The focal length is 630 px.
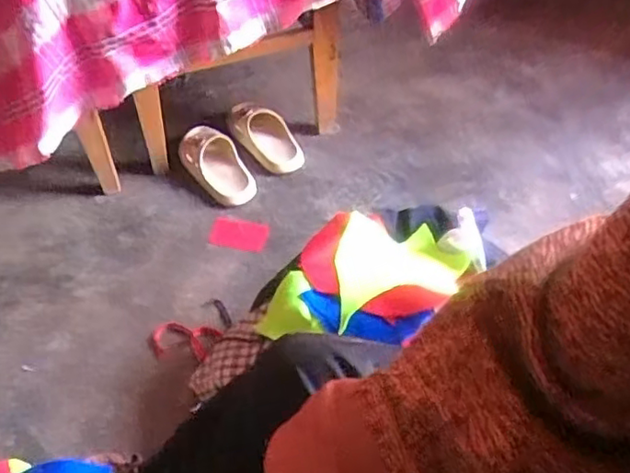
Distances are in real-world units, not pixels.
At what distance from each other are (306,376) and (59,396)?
0.564 metres

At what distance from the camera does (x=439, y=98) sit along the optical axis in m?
1.366

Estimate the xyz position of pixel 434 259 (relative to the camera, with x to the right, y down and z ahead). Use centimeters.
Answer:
(15.0, 2.9, 82.9)

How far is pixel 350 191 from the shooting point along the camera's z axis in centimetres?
115.6

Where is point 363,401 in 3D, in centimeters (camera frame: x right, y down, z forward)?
(2.9, 10.0, 38.9)

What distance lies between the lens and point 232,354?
836 millimetres

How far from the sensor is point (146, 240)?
1.097 meters

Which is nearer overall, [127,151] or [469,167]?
[469,167]

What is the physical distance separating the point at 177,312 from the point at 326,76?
0.491 metres

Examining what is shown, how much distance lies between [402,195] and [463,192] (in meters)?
0.108

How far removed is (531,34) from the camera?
1569mm

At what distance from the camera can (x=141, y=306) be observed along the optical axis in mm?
1006

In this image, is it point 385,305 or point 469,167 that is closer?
point 385,305

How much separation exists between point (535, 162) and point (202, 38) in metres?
0.664

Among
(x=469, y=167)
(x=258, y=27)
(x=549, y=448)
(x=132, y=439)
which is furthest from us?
(x=469, y=167)

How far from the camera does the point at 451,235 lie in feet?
2.738

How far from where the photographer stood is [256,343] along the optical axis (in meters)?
0.828

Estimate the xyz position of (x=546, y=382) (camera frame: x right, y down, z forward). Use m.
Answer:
(0.116, 0.074, 0.338)

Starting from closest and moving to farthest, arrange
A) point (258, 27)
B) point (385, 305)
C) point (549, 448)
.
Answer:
point (549, 448) < point (385, 305) < point (258, 27)

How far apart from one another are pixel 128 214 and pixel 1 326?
0.952 feet

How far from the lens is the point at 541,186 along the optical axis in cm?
119.0

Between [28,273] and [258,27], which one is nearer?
[258,27]

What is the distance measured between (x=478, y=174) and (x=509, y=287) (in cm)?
86.9
